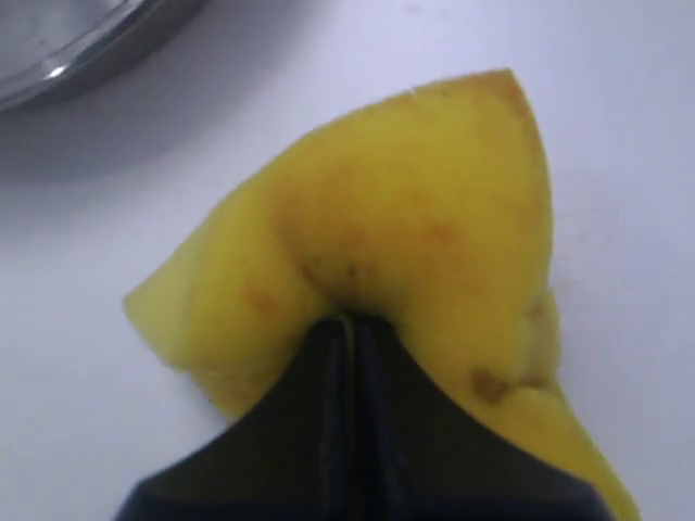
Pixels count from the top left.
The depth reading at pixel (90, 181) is 176 mm.
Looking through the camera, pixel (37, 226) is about 178 mm away.
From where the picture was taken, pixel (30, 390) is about 167 mm away.
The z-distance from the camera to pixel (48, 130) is 184 mm.
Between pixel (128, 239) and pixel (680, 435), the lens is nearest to pixel (680, 435).
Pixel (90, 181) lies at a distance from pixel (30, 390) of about 67 mm.
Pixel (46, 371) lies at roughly 167 mm from the camera.
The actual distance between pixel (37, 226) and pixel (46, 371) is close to 47 mm.
